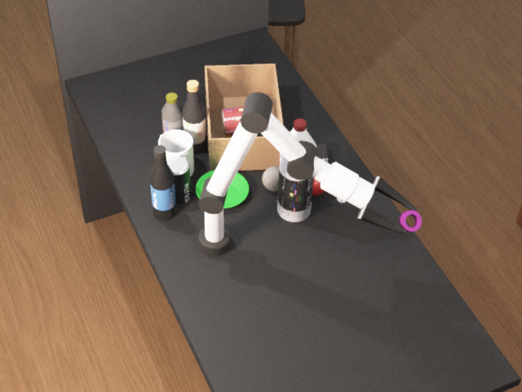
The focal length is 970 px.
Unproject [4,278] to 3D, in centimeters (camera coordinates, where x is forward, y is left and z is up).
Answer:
(317.5, 84.2, -26.9)

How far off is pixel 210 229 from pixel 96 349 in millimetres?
824

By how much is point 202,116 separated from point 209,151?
0.315 feet

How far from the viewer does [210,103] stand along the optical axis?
280.6 cm

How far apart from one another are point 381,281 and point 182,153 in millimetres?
612

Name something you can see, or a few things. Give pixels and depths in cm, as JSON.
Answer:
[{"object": "ball", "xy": [271, 178], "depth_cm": 253.5}]

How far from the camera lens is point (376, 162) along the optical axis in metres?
3.571

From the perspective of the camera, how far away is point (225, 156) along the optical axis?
2.196m

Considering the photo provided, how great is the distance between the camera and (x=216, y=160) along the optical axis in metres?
2.595

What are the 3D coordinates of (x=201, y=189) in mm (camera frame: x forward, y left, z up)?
(2562, 159, 18)

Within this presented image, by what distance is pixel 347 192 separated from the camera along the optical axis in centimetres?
220.7

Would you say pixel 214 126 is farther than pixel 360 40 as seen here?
No

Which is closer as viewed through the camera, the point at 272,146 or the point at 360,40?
the point at 272,146

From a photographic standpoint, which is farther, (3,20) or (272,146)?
(3,20)

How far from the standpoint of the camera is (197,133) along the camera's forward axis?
2612mm

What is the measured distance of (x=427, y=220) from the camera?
11.105ft

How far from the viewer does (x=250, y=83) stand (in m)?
2.793

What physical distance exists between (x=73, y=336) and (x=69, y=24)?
0.967 m
